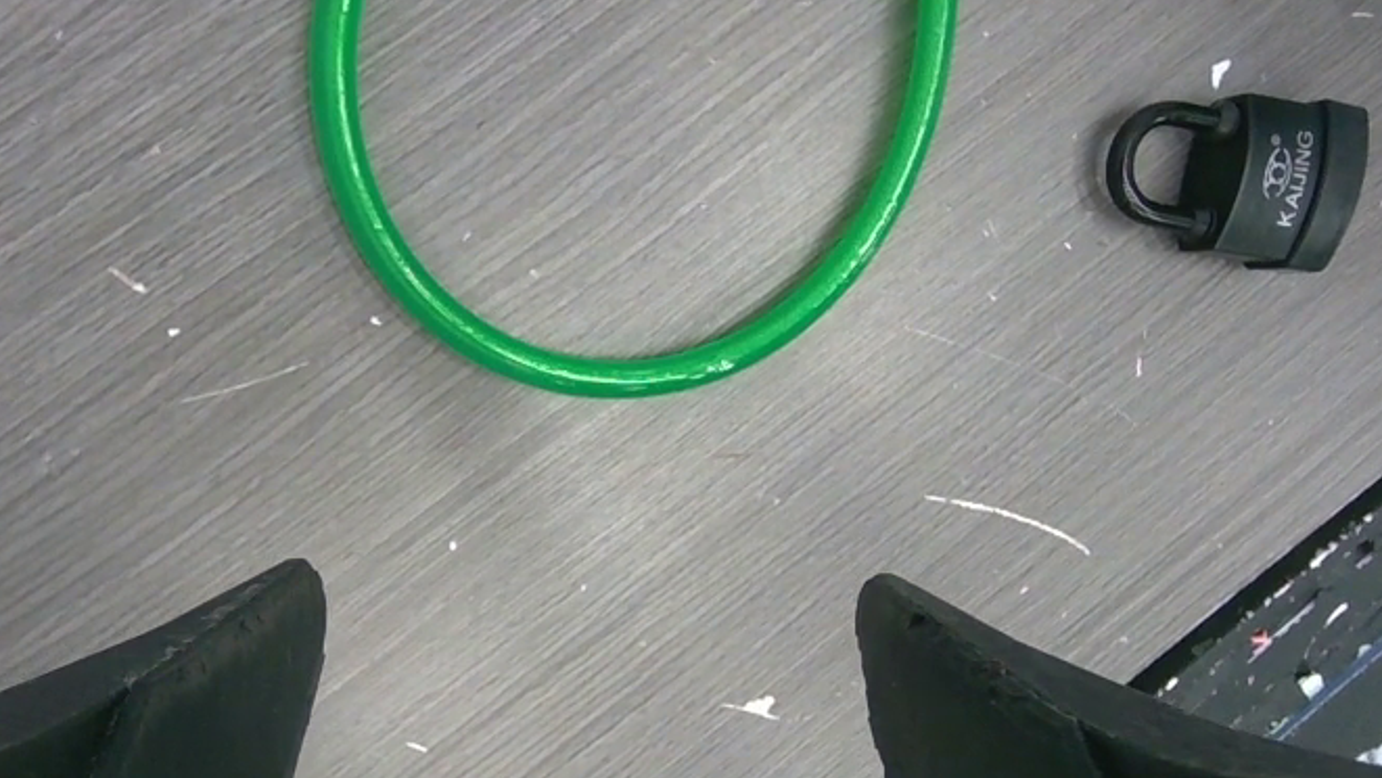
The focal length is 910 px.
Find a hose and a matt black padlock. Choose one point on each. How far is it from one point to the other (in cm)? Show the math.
Hose: at (565, 373), depth ≈ 27.4 cm
Matt black padlock: at (1280, 149), depth ≈ 30.1 cm
Offset across the image ≈ 25.2 cm
Depth offset = 30.1 - 27.4 = 2.7 cm
Total distance = sqrt(offset across the image^2 + depth offset^2) = sqrt(25.2^2 + 2.7^2) = 25.3 cm
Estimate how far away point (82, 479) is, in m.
0.255
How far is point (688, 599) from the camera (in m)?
0.310
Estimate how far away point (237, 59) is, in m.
0.243
